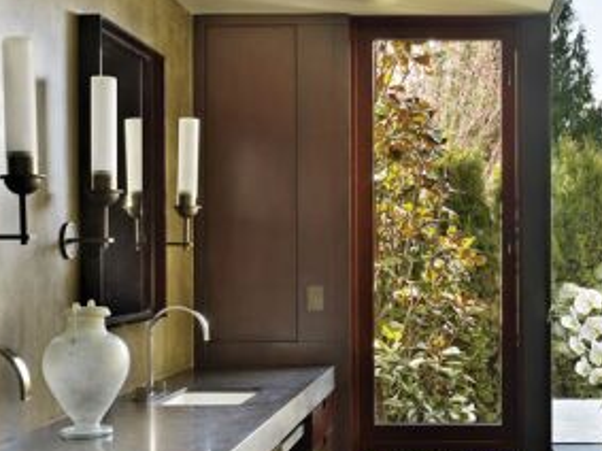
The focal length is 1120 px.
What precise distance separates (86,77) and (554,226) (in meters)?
2.25

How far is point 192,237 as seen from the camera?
5193 mm

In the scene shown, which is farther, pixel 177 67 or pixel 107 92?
pixel 177 67

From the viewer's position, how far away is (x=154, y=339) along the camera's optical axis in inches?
181

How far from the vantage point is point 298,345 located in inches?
203

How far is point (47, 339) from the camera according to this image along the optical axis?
344 cm

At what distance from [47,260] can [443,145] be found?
228cm

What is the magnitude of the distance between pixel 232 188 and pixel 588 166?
63.5 inches

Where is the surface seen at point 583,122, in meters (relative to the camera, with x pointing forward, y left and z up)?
(4.92, -1.25, 0.46)

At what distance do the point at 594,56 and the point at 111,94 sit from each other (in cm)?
232

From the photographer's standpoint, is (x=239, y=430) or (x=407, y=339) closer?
(x=239, y=430)

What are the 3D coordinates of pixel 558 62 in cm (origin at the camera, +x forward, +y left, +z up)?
(504, -116, 74)

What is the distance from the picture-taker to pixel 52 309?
3494 mm

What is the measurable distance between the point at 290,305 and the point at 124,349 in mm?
2170

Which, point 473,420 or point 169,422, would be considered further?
point 473,420

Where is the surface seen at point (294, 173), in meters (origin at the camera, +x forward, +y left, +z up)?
(5.20, 0.02, 0.23)

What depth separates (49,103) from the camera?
3.53m

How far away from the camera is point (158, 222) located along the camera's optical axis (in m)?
4.61

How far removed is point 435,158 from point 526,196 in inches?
18.4

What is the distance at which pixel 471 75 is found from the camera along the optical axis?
521 cm

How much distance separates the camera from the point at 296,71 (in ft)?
17.1
